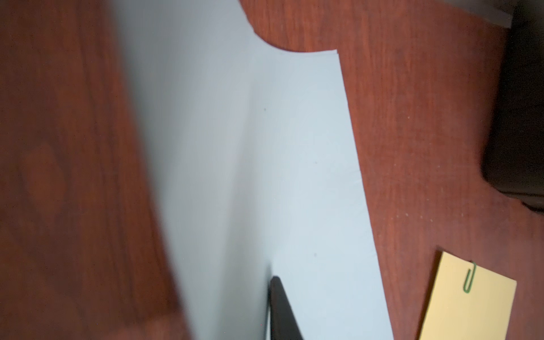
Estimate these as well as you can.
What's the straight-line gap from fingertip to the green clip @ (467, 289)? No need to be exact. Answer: The green clip @ (467, 289) lies roughly 22 centimeters from the fingertips.
